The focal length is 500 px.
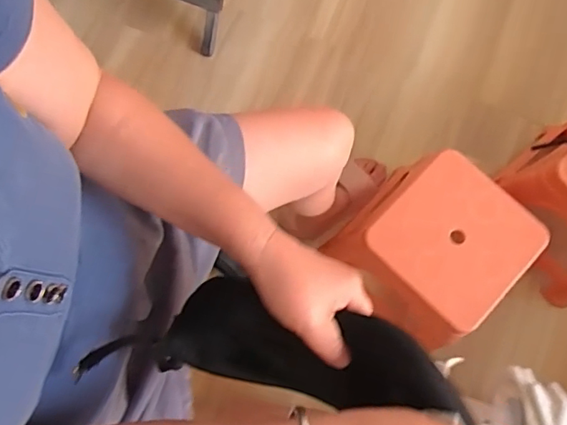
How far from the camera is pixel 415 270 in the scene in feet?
2.490

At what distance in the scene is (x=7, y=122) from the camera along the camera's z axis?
0.770ft

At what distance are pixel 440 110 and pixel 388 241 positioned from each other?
1.769ft

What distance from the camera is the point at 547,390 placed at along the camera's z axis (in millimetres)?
655

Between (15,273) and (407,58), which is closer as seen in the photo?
(15,273)

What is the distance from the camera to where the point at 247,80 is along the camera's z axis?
1159 mm

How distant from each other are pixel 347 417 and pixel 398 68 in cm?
126.3

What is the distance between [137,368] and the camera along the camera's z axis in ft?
1.561

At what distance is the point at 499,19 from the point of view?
4.733 ft

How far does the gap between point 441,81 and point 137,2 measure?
869mm

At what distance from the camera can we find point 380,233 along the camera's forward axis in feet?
2.471

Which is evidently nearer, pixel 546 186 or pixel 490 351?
pixel 546 186

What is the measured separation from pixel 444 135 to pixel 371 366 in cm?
89.0

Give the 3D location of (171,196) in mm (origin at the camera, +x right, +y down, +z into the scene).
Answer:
(-81, -11, 357)

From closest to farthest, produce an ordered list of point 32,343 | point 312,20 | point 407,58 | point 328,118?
point 32,343, point 328,118, point 312,20, point 407,58

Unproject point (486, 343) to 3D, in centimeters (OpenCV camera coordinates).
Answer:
(44.8, 29.0, 111.3)

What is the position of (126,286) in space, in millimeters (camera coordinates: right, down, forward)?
(-131, 62, 414)

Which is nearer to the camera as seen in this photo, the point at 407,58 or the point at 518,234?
the point at 518,234

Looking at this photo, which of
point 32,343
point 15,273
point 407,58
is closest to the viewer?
point 15,273

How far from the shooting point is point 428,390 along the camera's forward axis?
0.343 meters

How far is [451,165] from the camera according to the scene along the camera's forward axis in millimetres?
807

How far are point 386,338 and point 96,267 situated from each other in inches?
8.84

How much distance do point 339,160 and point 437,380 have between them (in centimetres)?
35.8
